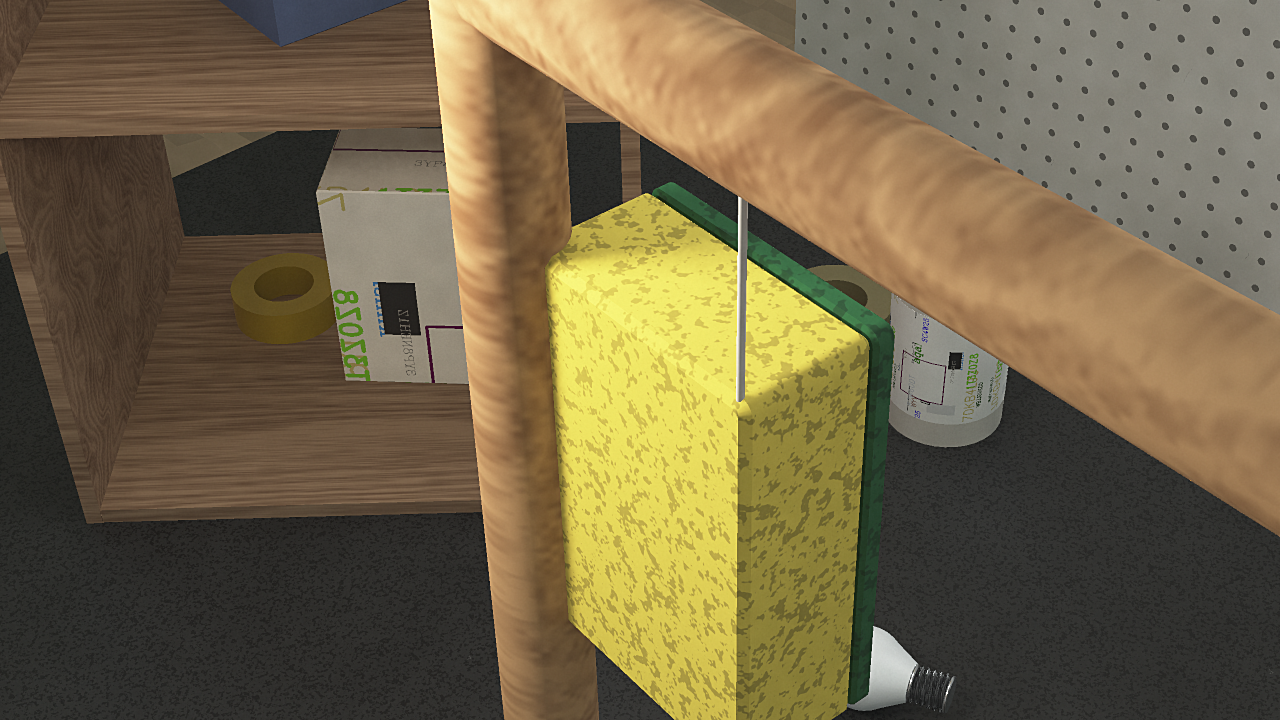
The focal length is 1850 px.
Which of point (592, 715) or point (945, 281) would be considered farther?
point (592, 715)

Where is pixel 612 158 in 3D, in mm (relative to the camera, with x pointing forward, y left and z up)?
(1133, 17, 123)

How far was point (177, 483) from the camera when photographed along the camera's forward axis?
90.0 cm

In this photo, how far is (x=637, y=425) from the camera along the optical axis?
38.7 cm

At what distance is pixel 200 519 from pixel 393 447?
99 millimetres

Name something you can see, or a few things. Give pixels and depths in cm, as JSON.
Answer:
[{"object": "box", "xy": [393, 256], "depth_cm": 90.5}]

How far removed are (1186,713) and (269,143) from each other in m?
0.66

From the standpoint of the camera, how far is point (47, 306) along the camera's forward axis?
2.678ft

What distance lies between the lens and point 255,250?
3.450ft

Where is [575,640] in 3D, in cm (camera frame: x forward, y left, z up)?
(46.5, 1.6, -7.0)

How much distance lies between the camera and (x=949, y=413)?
90.5 cm

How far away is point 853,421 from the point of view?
14.77 inches

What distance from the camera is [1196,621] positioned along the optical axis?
0.82 meters

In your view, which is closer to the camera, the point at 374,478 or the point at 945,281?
the point at 945,281

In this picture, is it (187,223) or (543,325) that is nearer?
(543,325)

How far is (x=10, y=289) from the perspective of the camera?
3.416 feet

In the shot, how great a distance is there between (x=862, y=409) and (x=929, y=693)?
16.57 inches

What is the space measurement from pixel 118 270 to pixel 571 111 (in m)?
0.30
